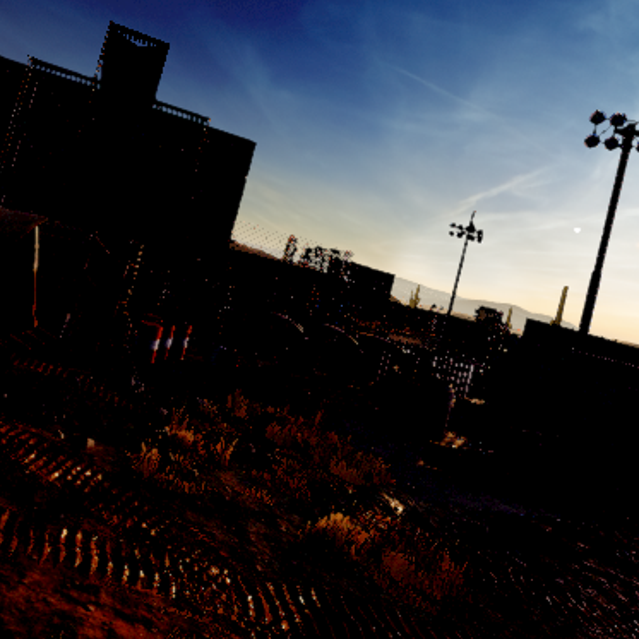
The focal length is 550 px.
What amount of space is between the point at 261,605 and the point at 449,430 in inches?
417

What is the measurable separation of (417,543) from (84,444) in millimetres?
4550

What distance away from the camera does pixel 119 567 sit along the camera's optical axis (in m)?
5.33

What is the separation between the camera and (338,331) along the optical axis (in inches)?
632

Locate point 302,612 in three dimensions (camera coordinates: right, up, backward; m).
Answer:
(-0.19, -2.65, -5.54)

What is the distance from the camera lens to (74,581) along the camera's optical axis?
4964mm

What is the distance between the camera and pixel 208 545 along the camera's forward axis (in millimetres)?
6128

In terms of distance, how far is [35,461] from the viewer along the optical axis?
6.55 meters

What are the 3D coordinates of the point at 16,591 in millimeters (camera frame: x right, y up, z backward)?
(-2406, -2094, -4556)

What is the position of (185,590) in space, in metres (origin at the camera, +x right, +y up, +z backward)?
(-1.24, -2.40, -5.34)

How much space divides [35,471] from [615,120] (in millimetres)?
21021

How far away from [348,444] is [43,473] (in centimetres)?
545

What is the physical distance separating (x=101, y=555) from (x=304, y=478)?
12.6 ft

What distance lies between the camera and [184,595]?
207 inches

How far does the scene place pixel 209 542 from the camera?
20.6ft

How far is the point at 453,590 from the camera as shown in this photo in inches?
264

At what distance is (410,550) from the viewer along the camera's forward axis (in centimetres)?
738

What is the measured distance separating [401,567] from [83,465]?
12.9 feet
